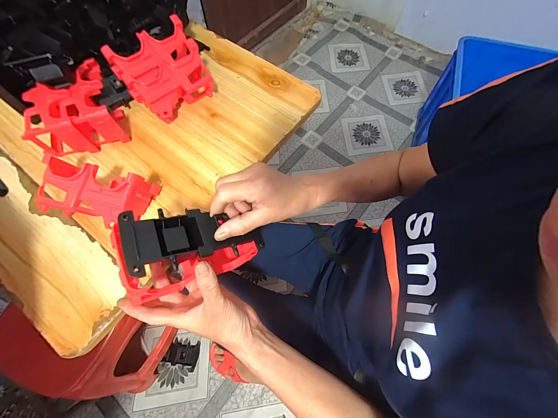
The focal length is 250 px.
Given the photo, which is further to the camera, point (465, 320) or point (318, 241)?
point (318, 241)

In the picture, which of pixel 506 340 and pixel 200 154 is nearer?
pixel 506 340

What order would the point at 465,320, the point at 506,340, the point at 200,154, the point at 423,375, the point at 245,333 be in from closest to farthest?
the point at 506,340 → the point at 465,320 → the point at 423,375 → the point at 245,333 → the point at 200,154

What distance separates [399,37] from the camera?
58.01 inches

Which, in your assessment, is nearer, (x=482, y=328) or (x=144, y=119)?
(x=482, y=328)

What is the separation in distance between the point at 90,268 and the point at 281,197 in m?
0.34

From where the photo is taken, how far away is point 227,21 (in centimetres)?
136.5

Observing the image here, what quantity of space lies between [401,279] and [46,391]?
0.73 metres

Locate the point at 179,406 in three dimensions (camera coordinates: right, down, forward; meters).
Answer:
(-0.304, 0.604, 0.764)

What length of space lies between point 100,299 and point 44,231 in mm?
163

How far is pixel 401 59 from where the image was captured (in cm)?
143.8

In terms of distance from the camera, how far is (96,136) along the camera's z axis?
1.555 feet

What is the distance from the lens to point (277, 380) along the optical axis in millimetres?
291

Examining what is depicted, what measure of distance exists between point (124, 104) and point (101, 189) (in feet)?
0.79

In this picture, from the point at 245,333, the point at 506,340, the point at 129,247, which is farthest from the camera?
the point at 245,333

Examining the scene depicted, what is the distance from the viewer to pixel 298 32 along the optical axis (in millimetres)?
1452

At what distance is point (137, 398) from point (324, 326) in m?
0.72

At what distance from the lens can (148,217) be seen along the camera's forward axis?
43.6cm

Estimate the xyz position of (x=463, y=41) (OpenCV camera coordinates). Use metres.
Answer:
(0.717, -0.653, 0.970)

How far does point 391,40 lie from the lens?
1.49 m

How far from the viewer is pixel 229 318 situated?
28.3 centimetres

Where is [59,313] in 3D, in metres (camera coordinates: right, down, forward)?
(-0.325, 0.155, 0.370)

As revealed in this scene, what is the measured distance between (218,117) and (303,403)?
1.642 ft
